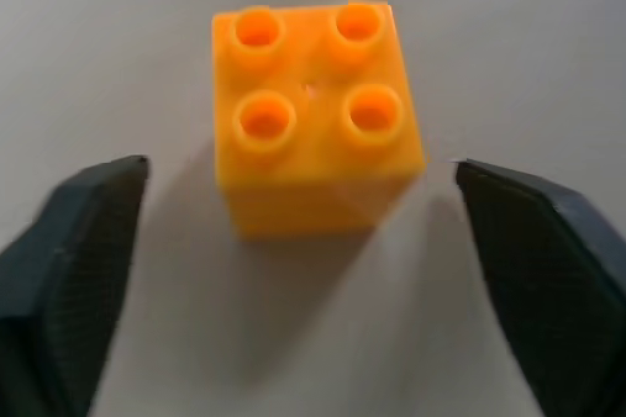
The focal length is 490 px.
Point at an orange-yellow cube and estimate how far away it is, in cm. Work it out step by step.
Position in the image: (311, 119)
Edge pixels: (214, 126), (414, 114)
Size in the image = sqrt((414 - 214)**2 + (126 - 114)**2) = 200 px
Physical size ~ 3.4 cm
Depth = focal length * physical size / size in the image = 490 * 3.4 / 200 = 8.3 cm
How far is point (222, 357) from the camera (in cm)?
9.7
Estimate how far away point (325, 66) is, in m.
0.09
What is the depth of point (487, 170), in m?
0.09
